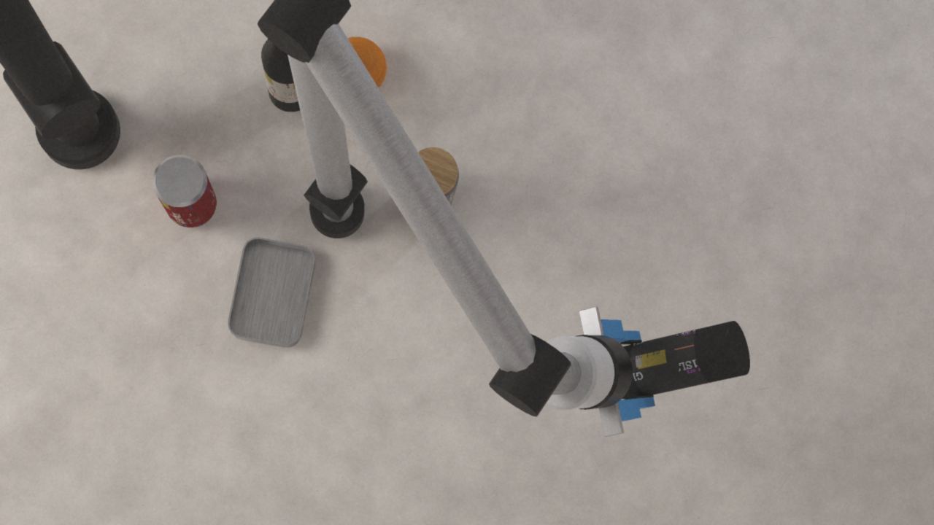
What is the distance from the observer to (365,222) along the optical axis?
178.7 cm

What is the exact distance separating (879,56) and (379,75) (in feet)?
2.301

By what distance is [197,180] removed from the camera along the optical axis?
165.6cm

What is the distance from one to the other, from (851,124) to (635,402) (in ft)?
2.103

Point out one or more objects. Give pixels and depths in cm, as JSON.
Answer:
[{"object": "can", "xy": [184, 190], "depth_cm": 165.2}, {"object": "tray", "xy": [271, 292], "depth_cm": 175.6}]

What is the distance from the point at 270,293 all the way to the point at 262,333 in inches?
2.10

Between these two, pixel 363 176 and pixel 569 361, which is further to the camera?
pixel 363 176

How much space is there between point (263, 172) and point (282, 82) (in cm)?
15.1

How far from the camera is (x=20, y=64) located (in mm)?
1439

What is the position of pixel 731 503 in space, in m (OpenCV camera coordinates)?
(0.341, 0.311, 1.752)

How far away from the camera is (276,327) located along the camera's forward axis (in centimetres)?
174.8

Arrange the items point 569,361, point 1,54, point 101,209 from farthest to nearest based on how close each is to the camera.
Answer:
point 101,209
point 1,54
point 569,361

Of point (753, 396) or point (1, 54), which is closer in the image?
point (1, 54)

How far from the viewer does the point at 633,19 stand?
1.872 metres

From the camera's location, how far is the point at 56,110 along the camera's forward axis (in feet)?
5.146

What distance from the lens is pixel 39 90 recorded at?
4.996 feet

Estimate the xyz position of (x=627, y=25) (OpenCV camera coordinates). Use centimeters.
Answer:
(22.1, -32.6, 187.0)

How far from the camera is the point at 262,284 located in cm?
175.7
